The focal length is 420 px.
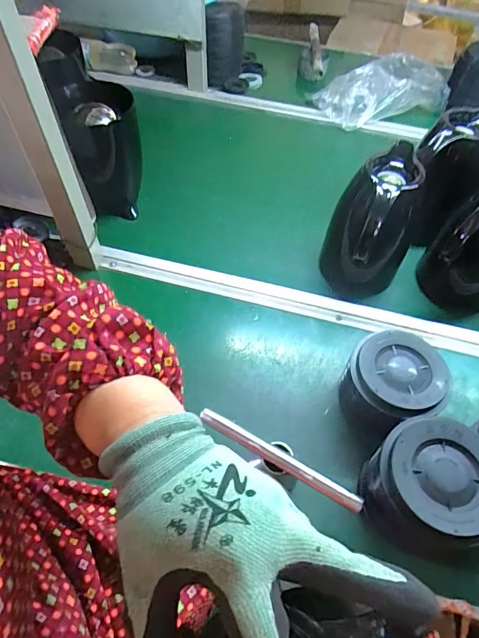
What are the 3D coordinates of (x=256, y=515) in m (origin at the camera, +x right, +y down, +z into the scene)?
(0.008, 0.096, 0.204)

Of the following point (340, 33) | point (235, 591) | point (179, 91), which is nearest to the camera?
point (235, 591)

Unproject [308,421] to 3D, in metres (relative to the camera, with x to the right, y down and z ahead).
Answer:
(0.093, 0.139, 0.565)

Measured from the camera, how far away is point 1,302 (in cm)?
28.0

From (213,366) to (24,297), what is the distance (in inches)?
13.70

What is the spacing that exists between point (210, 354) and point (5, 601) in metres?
0.407

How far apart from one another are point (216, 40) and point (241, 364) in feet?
2.546

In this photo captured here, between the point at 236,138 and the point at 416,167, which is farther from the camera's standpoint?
the point at 236,138

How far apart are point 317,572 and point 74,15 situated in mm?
1041

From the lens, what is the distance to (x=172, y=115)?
3.387 ft

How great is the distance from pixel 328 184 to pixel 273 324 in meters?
0.406

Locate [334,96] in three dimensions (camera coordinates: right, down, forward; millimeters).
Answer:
(225, -526, 986)

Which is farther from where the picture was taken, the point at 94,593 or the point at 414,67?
the point at 414,67

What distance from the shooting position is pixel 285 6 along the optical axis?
1.641m

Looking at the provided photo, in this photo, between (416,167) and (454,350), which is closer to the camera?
(416,167)

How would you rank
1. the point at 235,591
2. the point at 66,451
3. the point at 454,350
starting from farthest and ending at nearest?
the point at 454,350 > the point at 66,451 > the point at 235,591

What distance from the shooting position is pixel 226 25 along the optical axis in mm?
1021

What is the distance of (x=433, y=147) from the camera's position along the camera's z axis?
616mm

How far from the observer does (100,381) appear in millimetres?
261

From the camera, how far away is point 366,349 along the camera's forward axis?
0.532m

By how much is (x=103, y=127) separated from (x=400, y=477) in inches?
23.86

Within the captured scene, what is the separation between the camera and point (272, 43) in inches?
43.26

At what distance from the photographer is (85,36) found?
1006 millimetres
